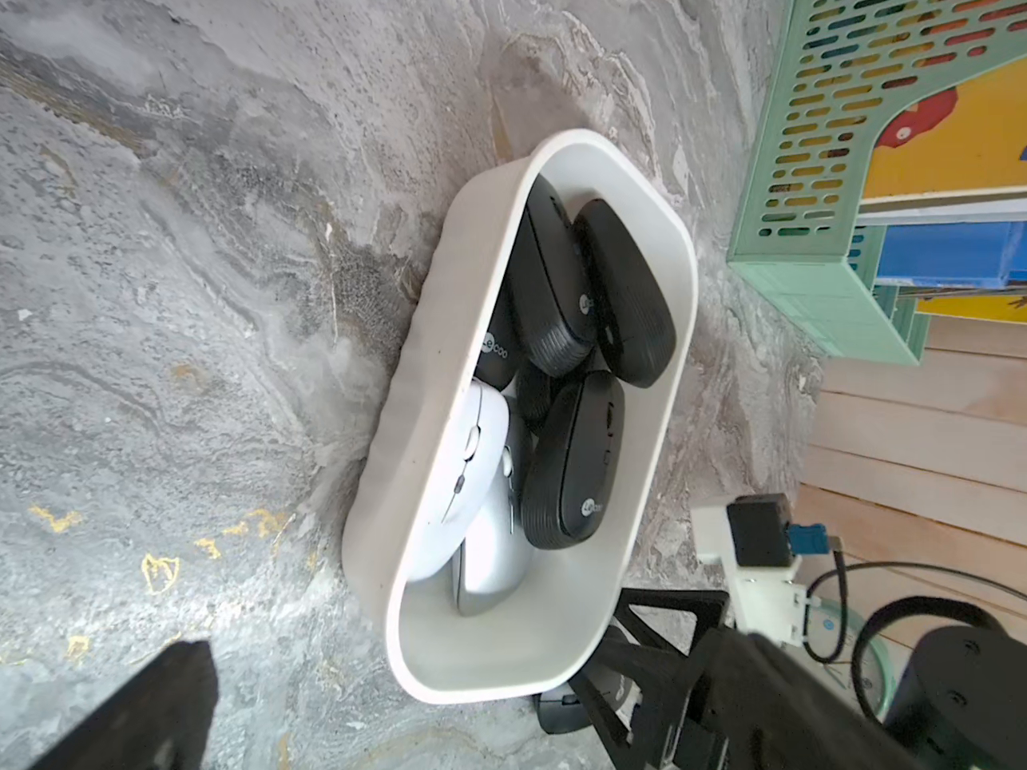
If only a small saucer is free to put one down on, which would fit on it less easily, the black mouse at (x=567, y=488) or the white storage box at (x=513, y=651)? The white storage box.
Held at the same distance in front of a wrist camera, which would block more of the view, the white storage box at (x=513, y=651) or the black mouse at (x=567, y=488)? The white storage box.
